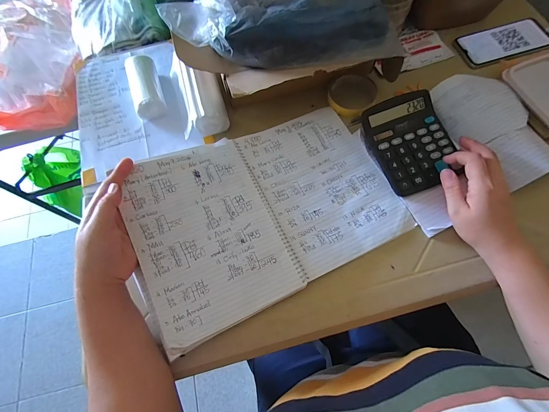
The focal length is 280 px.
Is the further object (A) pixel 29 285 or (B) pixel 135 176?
(A) pixel 29 285

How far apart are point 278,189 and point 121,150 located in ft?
0.904

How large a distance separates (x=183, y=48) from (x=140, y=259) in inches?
12.41

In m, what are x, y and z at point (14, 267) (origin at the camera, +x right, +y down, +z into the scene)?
(-1.044, 0.248, 1.116)

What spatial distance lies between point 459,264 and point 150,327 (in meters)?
0.412

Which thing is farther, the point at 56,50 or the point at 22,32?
the point at 56,50

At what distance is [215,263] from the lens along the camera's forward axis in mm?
368

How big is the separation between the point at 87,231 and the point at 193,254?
123mm

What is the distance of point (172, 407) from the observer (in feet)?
1.037

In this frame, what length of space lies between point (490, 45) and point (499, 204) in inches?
13.75

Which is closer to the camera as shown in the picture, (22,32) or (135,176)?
(135,176)

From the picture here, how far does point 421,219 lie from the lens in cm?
39.9

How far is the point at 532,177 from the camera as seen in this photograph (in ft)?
1.266

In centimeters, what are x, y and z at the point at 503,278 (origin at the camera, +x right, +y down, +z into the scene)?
(28.8, 9.1, 35.0)

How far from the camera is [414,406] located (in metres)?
0.225

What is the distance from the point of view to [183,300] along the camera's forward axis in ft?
1.147

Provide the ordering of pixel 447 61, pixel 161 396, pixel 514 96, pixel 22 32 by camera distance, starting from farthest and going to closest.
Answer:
pixel 22 32, pixel 447 61, pixel 514 96, pixel 161 396

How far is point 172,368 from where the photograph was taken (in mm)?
334

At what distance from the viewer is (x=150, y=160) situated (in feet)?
1.271

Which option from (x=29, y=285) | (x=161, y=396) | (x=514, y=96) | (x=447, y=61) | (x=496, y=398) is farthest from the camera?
(x=29, y=285)

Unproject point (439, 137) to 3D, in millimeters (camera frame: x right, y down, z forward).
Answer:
(252, -105, 423)

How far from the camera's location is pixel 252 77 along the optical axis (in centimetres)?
41.7

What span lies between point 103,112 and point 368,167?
0.470 metres
